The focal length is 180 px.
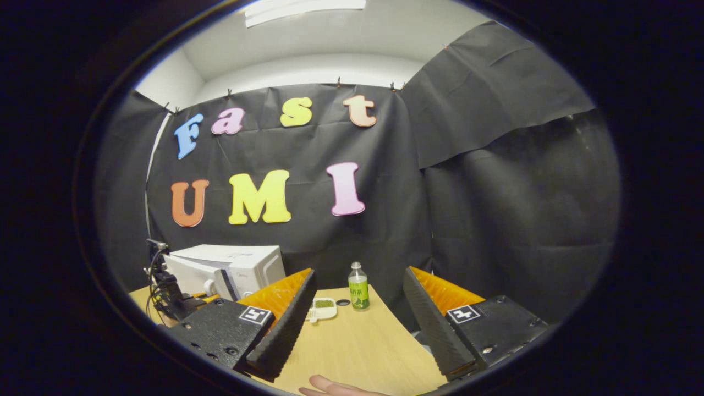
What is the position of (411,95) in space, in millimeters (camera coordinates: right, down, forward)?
(354, -745, 863)

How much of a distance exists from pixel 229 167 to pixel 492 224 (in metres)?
1.240

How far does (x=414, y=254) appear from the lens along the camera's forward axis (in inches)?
33.17

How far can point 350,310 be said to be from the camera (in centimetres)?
50.8

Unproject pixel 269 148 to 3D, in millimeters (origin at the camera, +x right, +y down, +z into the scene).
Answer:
(-455, -321, 830)

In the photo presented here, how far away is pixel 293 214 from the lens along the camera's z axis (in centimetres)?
81.9

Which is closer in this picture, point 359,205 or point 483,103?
point 483,103

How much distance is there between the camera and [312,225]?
0.820 meters

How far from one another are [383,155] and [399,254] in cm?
59.4

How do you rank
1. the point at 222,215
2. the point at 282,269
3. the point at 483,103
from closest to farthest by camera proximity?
the point at 483,103 → the point at 282,269 → the point at 222,215

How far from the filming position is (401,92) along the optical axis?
96.3cm

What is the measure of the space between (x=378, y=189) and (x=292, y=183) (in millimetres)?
436

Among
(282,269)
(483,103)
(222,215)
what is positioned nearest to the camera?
(483,103)

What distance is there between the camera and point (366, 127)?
36.35 inches

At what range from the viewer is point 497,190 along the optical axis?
44.3 cm

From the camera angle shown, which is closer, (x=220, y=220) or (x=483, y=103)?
(x=483, y=103)

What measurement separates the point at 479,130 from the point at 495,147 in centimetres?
10.1

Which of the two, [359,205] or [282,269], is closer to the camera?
[282,269]

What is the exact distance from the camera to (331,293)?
25.78 inches

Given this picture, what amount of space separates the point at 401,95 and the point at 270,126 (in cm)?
87.7

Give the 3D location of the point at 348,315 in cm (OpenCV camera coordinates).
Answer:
(-2.0, 43.2, 47.4)

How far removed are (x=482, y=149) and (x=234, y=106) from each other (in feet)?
4.482

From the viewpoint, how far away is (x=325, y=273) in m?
0.791
